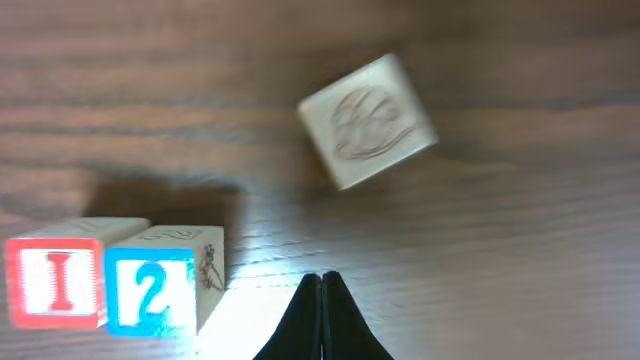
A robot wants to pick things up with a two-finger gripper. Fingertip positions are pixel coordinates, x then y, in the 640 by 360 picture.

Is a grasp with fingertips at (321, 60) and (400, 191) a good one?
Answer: Yes

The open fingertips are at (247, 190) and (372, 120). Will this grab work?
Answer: No

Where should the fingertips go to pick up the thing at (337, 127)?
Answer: [[293, 164], [422, 93]]

